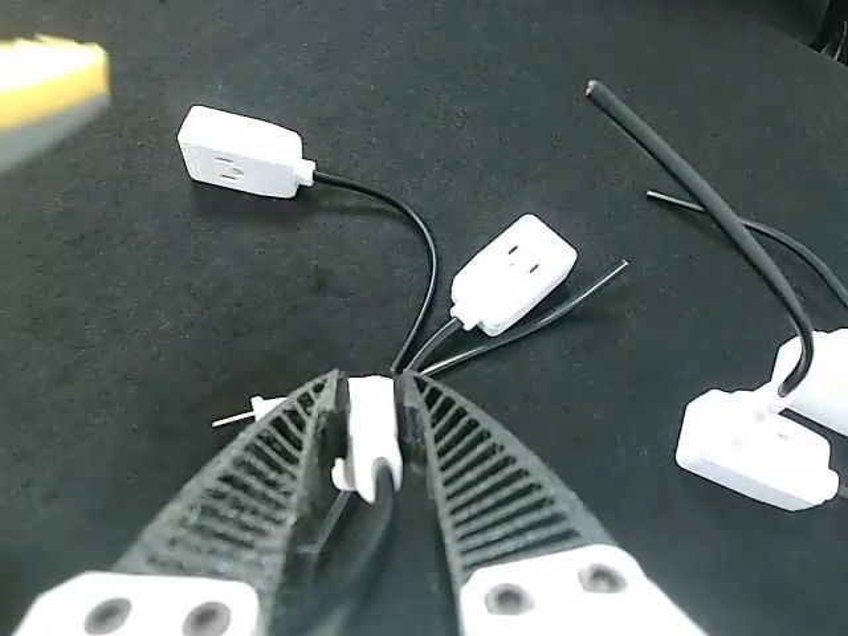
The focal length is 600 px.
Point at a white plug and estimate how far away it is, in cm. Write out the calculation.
Location: (520, 268)
Opposite edges: (460, 321), (555, 234)
Apparent size = √((555 - 460)² + (321 - 234)²) = 129 px
Real size ≈ 5.4 cm
Depth = focal length · real size / apparent size = 600 · 5.4 / 129 = 25.1 cm
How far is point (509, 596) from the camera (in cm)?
7.8
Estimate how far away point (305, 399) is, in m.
0.121
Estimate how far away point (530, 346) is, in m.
0.252
